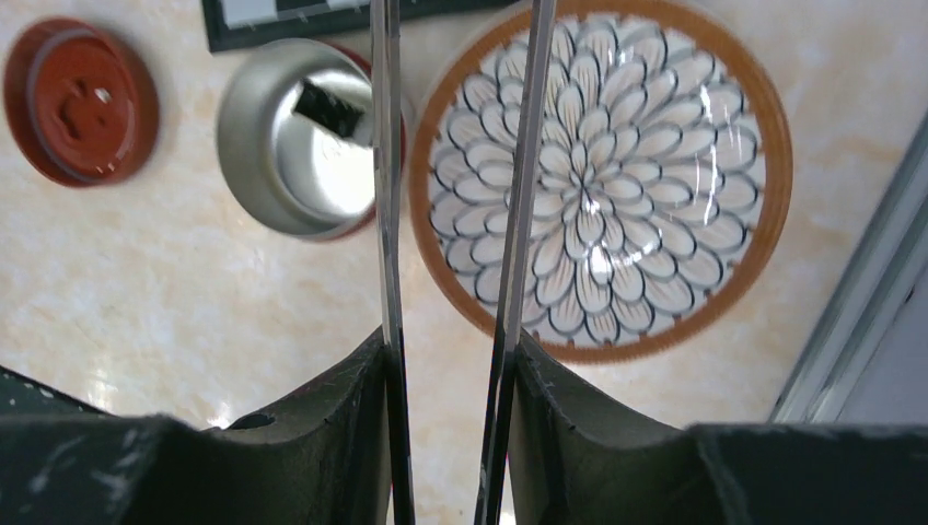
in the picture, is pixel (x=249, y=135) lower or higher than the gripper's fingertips In the picture, pixel (x=249, y=135) appears higher than the gripper's fingertips.
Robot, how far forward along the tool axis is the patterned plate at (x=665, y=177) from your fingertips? Something like 136 mm.
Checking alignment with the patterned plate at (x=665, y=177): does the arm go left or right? For the patterned plate at (x=665, y=177), it's right.
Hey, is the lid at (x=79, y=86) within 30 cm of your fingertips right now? No.
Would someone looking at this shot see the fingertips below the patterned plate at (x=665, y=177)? Yes.
